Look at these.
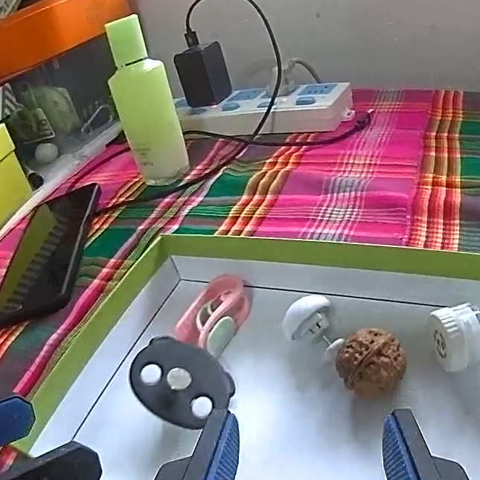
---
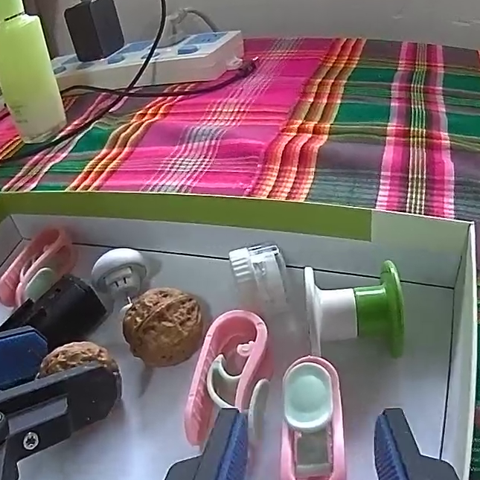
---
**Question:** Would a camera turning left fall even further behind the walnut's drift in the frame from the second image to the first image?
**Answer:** yes

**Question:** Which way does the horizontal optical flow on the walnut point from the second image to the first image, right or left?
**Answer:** right

